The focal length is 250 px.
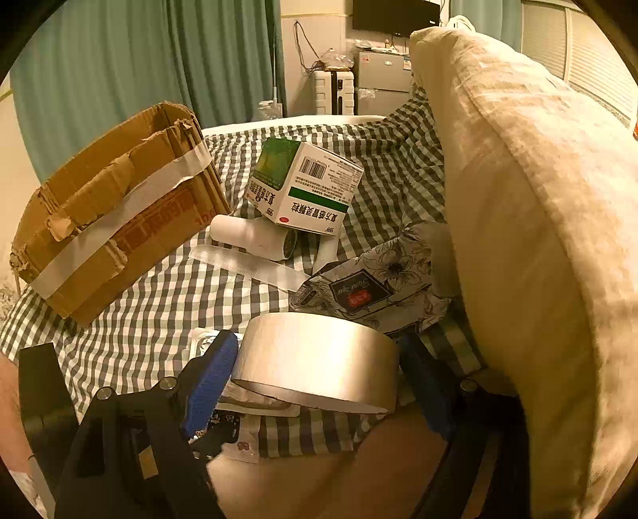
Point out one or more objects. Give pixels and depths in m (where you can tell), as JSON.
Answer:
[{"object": "floral pouch", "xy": [379, 288], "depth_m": 0.137}, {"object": "green-and-white medicine box", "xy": [307, 188], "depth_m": 0.209}, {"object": "torn cardboard box", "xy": [120, 208], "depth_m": 0.179}, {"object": "cream pillow", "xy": [538, 200]}, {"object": "white cylinder", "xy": [251, 236], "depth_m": 0.245}]

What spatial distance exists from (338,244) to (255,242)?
8.7cm

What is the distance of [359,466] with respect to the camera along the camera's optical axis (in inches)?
4.46

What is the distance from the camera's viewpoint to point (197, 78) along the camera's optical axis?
139.3 cm

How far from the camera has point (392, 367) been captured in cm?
9.8

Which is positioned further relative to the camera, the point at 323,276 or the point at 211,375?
the point at 323,276

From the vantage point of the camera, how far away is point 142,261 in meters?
0.24

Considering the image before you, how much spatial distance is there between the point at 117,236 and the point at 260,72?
204.6 cm

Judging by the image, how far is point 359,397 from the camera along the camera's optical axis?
0.272ft

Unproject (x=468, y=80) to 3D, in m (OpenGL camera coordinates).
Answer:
(0.084, 0.104, -0.088)

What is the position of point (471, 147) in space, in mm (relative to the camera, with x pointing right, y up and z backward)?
(61, 47, -75)

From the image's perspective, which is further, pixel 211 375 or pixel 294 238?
pixel 294 238

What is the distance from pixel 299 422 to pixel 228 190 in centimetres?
31.2

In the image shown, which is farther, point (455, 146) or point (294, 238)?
point (294, 238)

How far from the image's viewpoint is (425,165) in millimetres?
300

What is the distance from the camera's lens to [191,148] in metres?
0.21

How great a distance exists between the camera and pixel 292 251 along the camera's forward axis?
0.26 meters

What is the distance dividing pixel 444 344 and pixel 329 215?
162 mm
